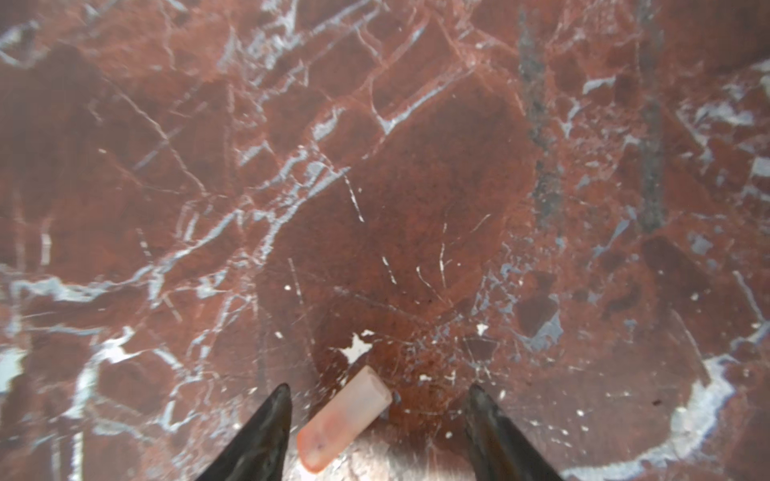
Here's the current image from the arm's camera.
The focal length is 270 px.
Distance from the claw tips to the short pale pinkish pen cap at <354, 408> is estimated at 0.5 in.
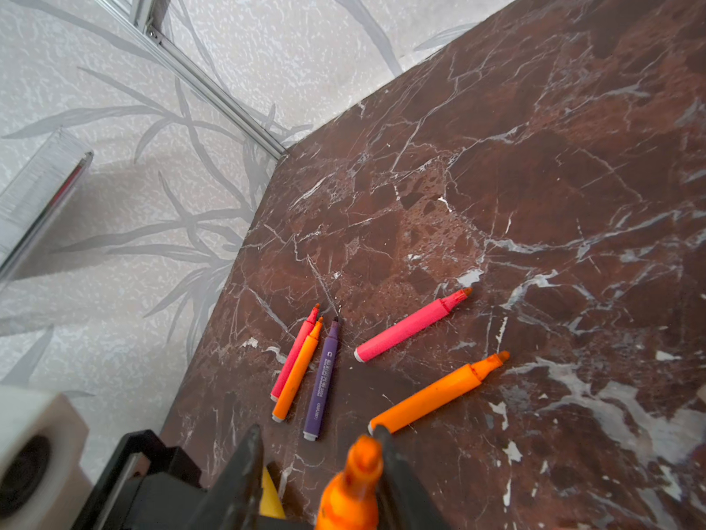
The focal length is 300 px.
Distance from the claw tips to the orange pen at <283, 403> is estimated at 10.7 in.
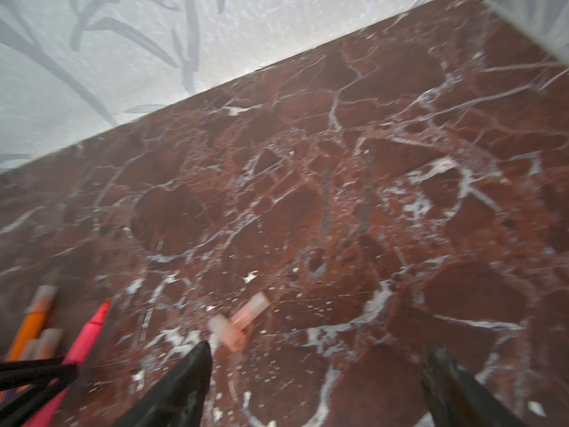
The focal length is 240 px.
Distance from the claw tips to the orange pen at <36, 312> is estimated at 16.3 in.
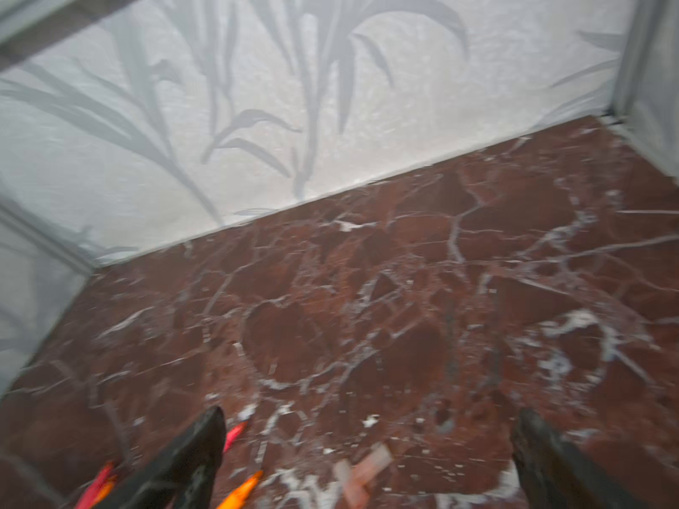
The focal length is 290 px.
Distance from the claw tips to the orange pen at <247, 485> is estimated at 11.0 in.
